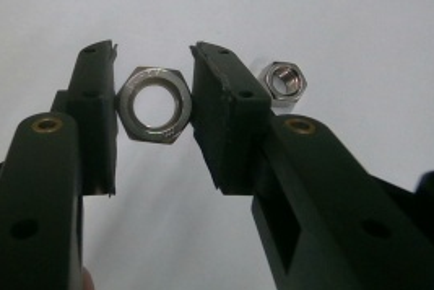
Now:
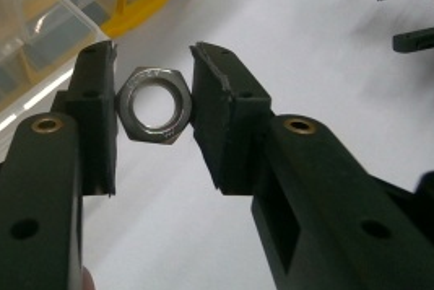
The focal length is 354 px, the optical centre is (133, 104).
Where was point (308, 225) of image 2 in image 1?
on the gripper
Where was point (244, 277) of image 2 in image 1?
[168, 253]
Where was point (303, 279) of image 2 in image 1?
on the gripper
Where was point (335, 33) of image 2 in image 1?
out of view
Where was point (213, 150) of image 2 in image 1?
on the gripper
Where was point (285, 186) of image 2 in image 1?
on the gripper
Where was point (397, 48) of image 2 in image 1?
out of view
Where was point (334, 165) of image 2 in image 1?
on the gripper
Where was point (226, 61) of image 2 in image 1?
on the gripper
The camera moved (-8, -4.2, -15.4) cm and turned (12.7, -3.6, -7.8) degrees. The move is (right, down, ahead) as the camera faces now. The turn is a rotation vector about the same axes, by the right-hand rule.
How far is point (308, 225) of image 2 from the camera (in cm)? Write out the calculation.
In image 1: it moves with the camera, so can't triangulate
Estimated depth: about 6.0 cm
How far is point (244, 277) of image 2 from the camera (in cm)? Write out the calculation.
In image 1: (168, 253)
Lens distortion: small
With the camera's turn undone = (168, 253) rotated by (-12.7, 3.6, 7.8) degrees = (167, 364)
Parallax in y = 364 - 277 = 87 px
Pixels from centre = 364 - 104 = 260 px
Depth = (focal length * move down - pixels from centre * move ahead) / parallax = (354 * (-4.2) - 260 * (-15.4)) / 87 = (-1486.8 - (-4004)) / 87 = 2517.2 / 87 = 28.9 cm
